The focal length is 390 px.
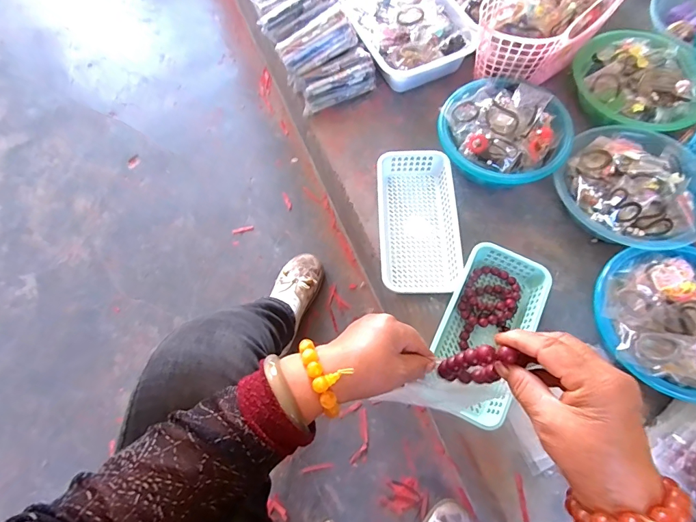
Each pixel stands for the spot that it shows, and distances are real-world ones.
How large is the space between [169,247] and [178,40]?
0.681 meters

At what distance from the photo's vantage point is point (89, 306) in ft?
2.858

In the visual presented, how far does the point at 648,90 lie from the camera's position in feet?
2.361

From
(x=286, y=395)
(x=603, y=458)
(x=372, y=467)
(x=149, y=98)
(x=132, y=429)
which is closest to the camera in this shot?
(x=603, y=458)

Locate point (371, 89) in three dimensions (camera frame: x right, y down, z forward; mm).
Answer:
(49, -354, 813)

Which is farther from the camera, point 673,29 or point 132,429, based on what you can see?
point 673,29

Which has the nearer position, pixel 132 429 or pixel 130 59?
pixel 132 429

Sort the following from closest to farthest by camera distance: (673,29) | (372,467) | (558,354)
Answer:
1. (558,354)
2. (372,467)
3. (673,29)

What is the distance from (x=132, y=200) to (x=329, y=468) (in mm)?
756

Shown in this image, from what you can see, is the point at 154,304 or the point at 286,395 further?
the point at 154,304

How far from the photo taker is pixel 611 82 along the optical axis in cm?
73.4

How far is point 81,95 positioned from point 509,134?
3.573ft

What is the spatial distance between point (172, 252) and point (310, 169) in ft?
1.256

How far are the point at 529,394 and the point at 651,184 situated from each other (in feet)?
1.847

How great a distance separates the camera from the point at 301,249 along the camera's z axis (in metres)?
0.899

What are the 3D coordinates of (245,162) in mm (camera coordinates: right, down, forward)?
(-258, -248, 982)

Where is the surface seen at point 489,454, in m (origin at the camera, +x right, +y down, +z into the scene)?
(0.205, 0.280, 0.565)

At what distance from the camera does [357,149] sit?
78.2 cm

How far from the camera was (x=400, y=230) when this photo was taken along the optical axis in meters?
0.701

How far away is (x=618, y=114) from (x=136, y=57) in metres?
1.213

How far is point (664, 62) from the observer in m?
0.745

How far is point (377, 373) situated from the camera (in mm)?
322

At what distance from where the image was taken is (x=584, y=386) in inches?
9.73
